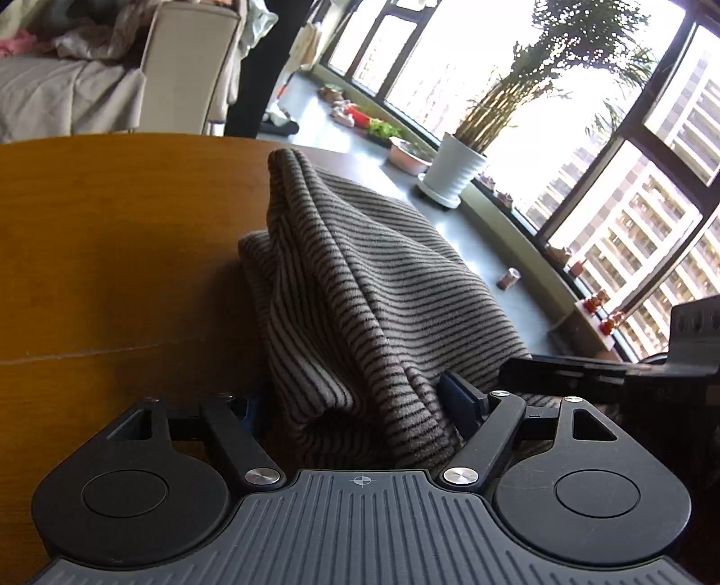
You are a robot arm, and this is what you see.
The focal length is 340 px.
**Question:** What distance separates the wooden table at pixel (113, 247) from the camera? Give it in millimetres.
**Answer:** 174 mm

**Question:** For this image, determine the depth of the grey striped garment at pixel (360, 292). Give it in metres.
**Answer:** 0.125 m

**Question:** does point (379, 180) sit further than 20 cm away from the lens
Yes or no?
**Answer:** yes

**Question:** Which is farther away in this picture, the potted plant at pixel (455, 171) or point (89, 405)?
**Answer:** the potted plant at pixel (455, 171)

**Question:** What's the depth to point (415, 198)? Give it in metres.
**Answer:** 1.968 m

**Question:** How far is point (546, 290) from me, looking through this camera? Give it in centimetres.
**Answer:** 176.7 cm

